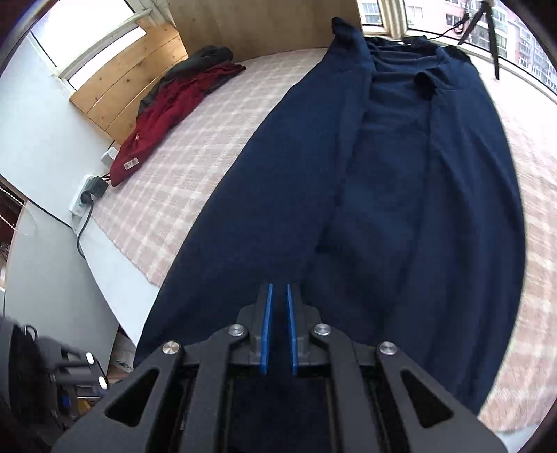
[request] Camera-to-spot at pixel <433, 225> range? Use a full sentence.
[reply] The spot at pixel <433, 225> appears at a camera distance of 0.133m.
[request] Relative to the camera, is the spot at pixel <407, 190> nearer than the spot at pixel <142, 141>?
[reply] Yep
[request] What's the depth of the spot at pixel <301, 353> in this frame? Use a full sentence.
[reply] Looking through the camera, the spot at pixel <301, 353> is about 0.066m away.
[request] how far between the spot at pixel <280, 154> and the spot at pixel <163, 243>
Use a full sentence.
[reply] The direct distance between the spot at pixel <280, 154> and the spot at pixel <163, 243> works out to 0.167m.
